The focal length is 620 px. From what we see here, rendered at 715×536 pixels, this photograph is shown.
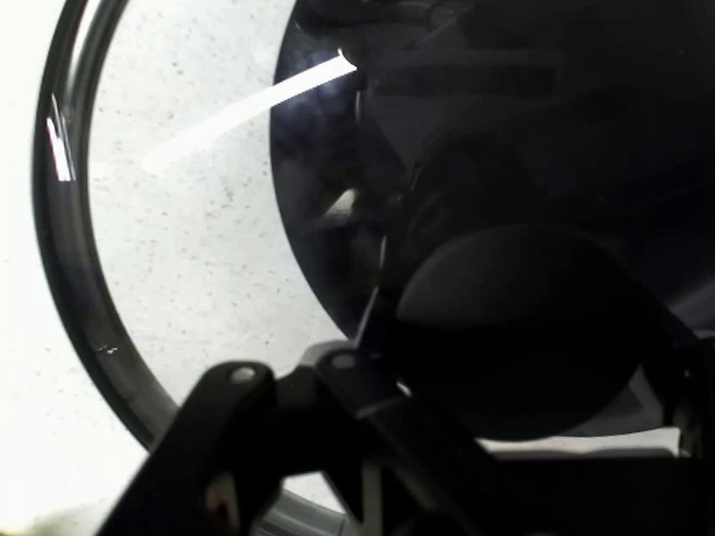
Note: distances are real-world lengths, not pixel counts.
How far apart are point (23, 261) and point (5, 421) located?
124mm

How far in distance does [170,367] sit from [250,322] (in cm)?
6.3

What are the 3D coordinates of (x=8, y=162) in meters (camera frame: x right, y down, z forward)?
(-0.189, -0.058, 0.344)

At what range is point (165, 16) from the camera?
0.303m

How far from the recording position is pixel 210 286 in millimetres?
364

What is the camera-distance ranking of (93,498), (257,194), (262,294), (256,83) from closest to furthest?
(256,83) < (257,194) < (262,294) < (93,498)

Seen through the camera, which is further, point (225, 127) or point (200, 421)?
point (225, 127)

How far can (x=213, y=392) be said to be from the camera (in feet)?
0.369

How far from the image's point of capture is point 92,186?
0.345m

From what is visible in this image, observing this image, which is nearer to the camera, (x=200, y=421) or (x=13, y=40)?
(x=200, y=421)

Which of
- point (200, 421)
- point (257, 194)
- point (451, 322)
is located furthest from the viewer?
point (257, 194)

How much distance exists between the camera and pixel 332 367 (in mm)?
118

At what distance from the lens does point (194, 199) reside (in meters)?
0.342

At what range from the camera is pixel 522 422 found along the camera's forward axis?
0.472 feet

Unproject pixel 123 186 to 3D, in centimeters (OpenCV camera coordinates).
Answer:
(-12.7, -4.5, 34.3)

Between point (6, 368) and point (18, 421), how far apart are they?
4.2 centimetres

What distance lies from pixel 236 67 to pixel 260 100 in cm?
1.9

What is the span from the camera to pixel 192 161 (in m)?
0.333

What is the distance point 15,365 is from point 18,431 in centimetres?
5.4

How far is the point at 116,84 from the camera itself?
1.048 feet

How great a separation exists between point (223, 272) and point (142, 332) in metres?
0.068

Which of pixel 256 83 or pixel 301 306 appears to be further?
pixel 301 306

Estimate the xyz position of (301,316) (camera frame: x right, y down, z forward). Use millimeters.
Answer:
(-32, 28, 366)
